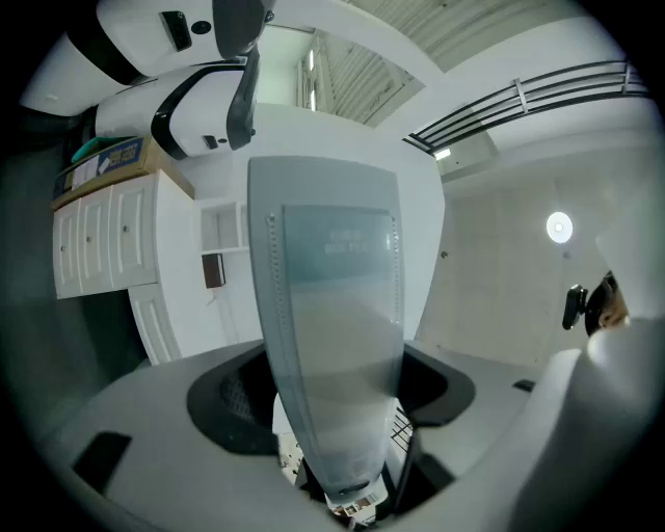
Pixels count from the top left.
Query: Pixel 222,139 is how far from pixel 338,166? Measure in centimeters.
Result: 101.9
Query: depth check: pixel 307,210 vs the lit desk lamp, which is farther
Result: Lit desk lamp not found.
Query: Locate a pale flat panel and estimate the distance from the camera (centimeters).
Result: 333,333, 7.4 cm
Query: Tell me the distance between the camera and pixel 312,317. Measure in centimeters.
Result: 7.1
Query: the depth at the white shelf? Measure in centimeters.
Result: 89.2
